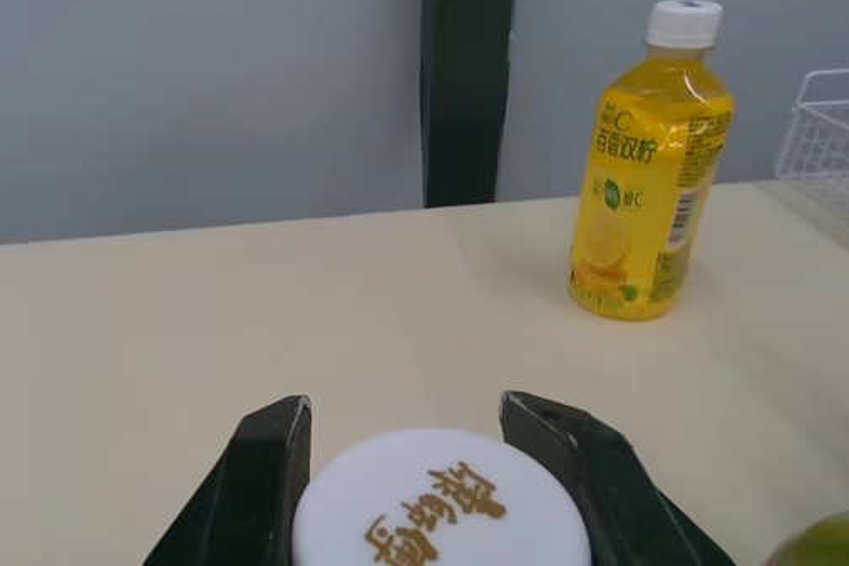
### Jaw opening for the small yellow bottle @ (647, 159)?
roughly 2.4in

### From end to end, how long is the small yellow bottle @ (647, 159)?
roughly 6.3in

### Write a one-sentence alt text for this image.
A robot gripper with a round white object bearing gold-brown characters between its jaws, with a yellow drink bottle on the pale table beyond.

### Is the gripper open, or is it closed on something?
Its jaws are apart, with a round white object between them.

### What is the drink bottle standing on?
A pale, cream-coloured tabletop.

